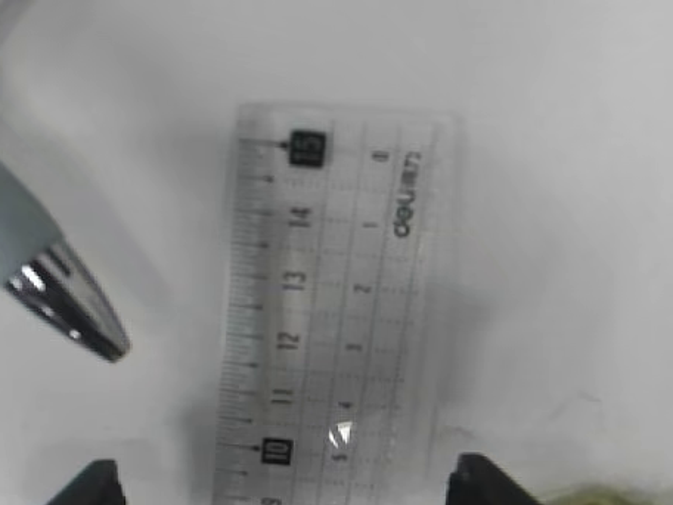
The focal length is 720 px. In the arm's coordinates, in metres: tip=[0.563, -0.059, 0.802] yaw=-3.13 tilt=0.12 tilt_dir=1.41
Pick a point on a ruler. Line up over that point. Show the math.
Ruler: pixel (323, 400)
Where the gripper would land: (281, 451)
Gap right in the picture ~ 0.007 m
Gap up in the picture ~ 0.010 m
Picture right, in the arm's axes = (cos(yaw), sin(yaw)) = (cos(-3.13), sin(-3.13)) = (-1.000, -0.012)
Picture up, in the arm's axes = (-sin(yaw), cos(yaw)) = (0.012, -1.000)
Move = gap right * picture right + gap up * picture up = 0.007 * (-1.000, -0.012) + 0.010 * (0.012, -1.000) = (-0.007, -0.010) m
New position = tip + move = (0.563, -0.059) + (-0.007, -0.010) = (0.556, -0.069) m
Distance to move = sqrt((-0.007)**2 + (-0.010)**2) = 0.012 m
Lined up before the move (within 0.02 m)? 0.012 < 0.02, so yes
